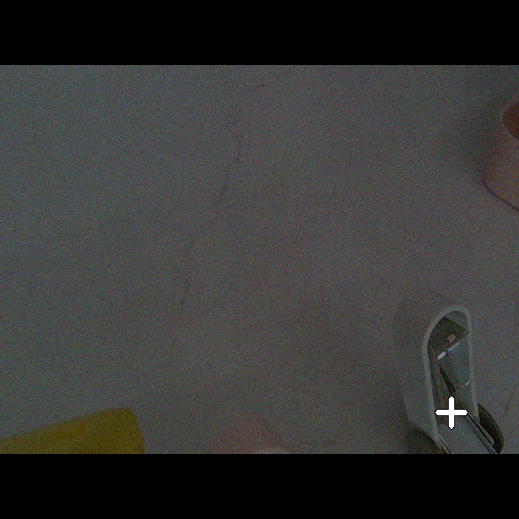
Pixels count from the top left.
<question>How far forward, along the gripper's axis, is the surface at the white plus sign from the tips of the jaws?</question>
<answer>It's 0.06 meters.</answer>
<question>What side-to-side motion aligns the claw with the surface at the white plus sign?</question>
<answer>About 0.04 meters right, I think.</answer>
